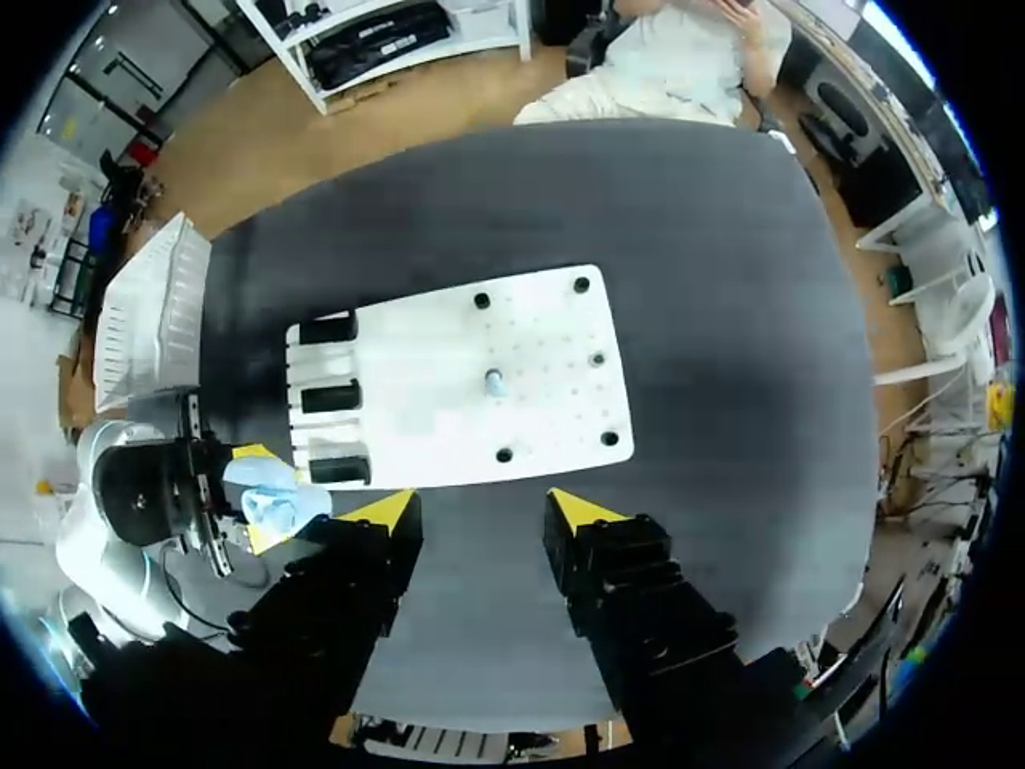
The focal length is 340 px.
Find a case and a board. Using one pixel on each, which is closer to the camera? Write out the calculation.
Case: at (274, 499), depth ≈ 13.6 cm
Board: at (545, 417), depth ≈ 25.4 cm
Depths: 13.6 < 25.4
Answer: case
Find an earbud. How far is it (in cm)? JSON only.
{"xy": [494, 383], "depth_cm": 25.5}
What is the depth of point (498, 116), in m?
1.155
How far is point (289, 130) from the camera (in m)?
1.339
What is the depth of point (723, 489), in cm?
23.3
